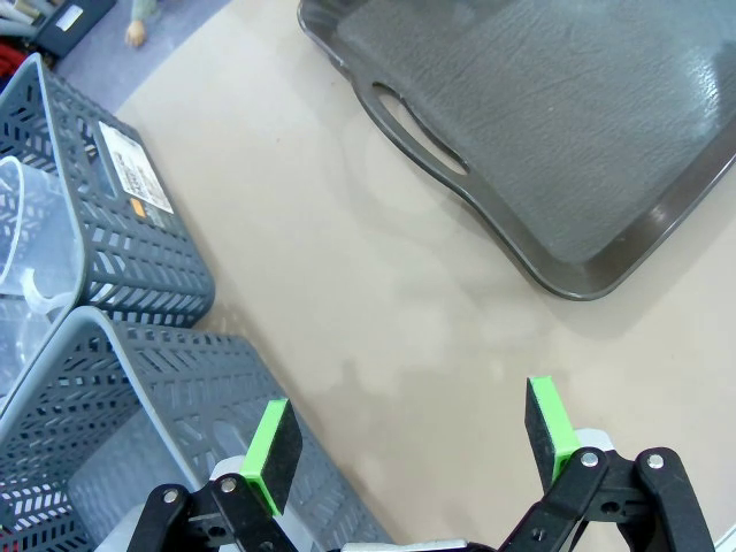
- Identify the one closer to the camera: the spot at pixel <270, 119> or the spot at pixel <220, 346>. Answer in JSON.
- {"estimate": "spot at pixel <220, 346>"}
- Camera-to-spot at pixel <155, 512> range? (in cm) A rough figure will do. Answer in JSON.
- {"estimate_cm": 8}
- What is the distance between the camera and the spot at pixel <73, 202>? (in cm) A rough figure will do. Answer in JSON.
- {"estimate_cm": 16}
